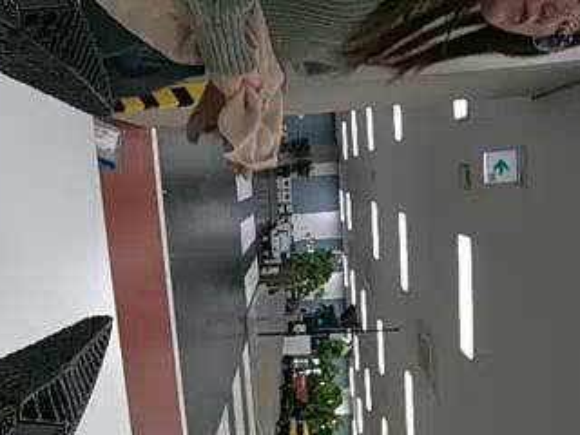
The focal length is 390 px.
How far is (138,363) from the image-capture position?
2.398 meters

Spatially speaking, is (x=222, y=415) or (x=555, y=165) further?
(x=222, y=415)

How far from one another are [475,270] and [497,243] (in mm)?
546

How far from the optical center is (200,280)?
401.3 centimetres

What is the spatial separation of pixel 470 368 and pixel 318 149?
714.9cm

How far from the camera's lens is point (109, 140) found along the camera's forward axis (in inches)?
76.18

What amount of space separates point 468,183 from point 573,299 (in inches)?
64.01

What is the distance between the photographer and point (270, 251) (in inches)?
386.15

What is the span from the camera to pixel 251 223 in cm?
822.4

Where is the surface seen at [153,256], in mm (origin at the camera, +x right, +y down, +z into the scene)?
(-985, 280, 2773)

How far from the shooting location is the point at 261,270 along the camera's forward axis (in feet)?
31.600

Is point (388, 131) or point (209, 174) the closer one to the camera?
point (209, 174)

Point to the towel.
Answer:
(254,127)

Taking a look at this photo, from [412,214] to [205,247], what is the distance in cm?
316.9

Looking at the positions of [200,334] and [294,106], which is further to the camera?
[200,334]

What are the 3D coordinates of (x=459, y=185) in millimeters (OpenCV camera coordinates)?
(1733, -327, 4117)

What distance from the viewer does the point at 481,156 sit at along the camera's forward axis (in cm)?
359.1

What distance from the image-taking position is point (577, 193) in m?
2.396
